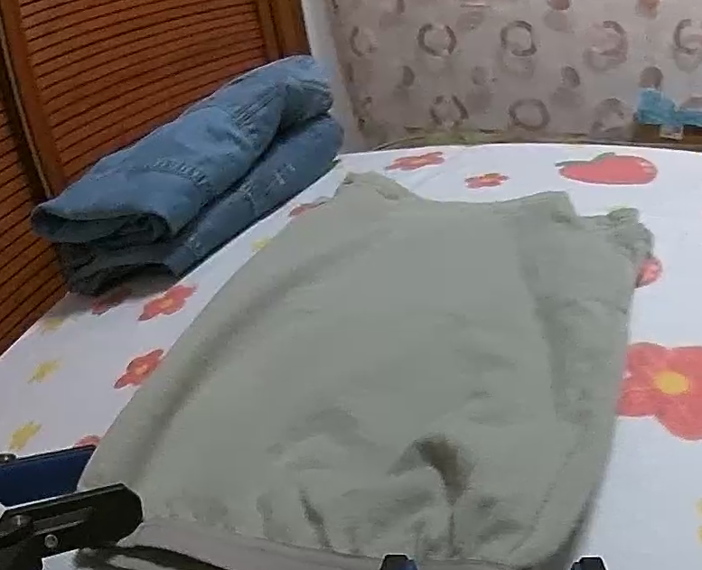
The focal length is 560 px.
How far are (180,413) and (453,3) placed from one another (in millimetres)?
2161

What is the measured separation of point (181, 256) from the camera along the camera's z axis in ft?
1.346

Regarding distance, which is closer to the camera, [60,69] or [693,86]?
[60,69]

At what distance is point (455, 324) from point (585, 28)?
2.024 m

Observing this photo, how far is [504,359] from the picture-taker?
20.1cm

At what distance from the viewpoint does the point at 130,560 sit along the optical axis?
16.5cm

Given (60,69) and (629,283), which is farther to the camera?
(60,69)

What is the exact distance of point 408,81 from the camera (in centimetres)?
225.8

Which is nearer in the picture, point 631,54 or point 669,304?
point 669,304

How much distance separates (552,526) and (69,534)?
0.141 metres

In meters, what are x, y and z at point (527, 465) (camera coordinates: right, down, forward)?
(0.049, 0.050, 0.151)

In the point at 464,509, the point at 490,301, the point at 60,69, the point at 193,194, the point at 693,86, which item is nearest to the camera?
the point at 464,509

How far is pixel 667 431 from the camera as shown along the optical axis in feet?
0.527

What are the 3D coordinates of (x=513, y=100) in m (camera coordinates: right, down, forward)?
(0.571, -0.731, 2.100)

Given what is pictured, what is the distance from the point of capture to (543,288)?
0.238 metres

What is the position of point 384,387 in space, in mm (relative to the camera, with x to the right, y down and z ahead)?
(12, 36, 204)

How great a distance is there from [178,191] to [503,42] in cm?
192.2

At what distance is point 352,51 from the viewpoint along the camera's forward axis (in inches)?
90.58

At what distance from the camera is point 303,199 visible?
47.0cm

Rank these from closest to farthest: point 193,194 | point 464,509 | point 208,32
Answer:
point 464,509
point 193,194
point 208,32

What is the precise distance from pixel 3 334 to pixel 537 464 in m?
0.849

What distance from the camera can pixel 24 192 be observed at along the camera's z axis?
805 mm

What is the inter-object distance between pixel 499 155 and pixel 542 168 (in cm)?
5.5
